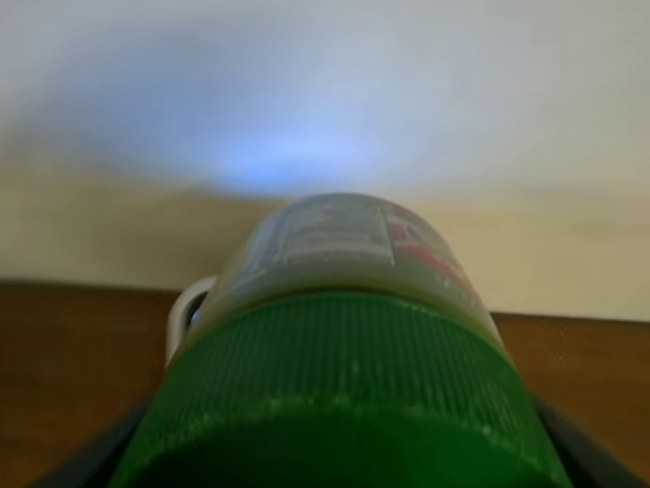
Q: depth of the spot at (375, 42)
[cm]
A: 17.3 cm or so.
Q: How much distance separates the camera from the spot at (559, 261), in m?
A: Close to 0.272 m.
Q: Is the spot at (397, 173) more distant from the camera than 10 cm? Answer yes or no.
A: yes
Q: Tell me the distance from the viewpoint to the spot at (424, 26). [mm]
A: I'd say 166 mm.
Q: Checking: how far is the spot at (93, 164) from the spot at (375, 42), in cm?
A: It's about 16.2 cm.
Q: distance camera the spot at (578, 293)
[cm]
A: I'd estimate 29.8 cm.
